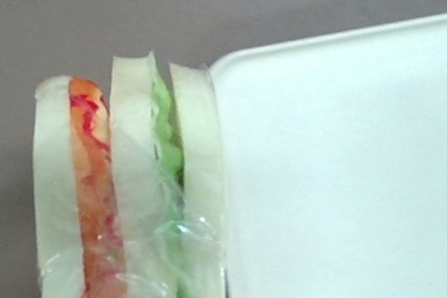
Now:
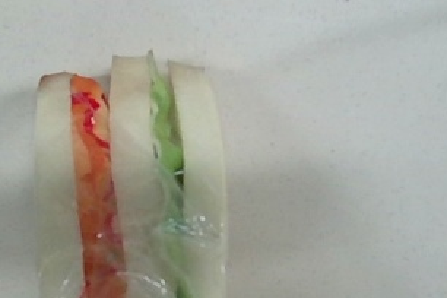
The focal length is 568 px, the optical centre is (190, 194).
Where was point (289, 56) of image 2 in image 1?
[422, 137]
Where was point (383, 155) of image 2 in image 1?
out of view
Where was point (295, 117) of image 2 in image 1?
[423, 168]
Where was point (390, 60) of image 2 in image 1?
out of view
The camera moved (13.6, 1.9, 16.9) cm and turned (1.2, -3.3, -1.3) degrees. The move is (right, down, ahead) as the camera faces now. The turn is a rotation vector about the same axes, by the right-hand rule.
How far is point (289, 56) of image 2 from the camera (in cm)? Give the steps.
Match in image 1: (422, 137)
Lens distortion: small
With the camera's turn undone = (422, 137) rotated by (-1.2, 3.3, 1.3) degrees = (462, 153)
Disparity in x = 462 - 289 = 173 px
Pixels from centre = 462 - 190 = 272 px
Depth = (focal length * move right - pixels from centre * move ahead) / disparity = (568 * 13.6 - 272 * 16.9) / 173 = (7724.8 - 4596.8) / 173 = 3128 / 173 = 18.1 cm
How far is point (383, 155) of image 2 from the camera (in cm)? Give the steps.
Match in image 1: out of view, so can't triangulate
Depth by eye: about 18.5 cm
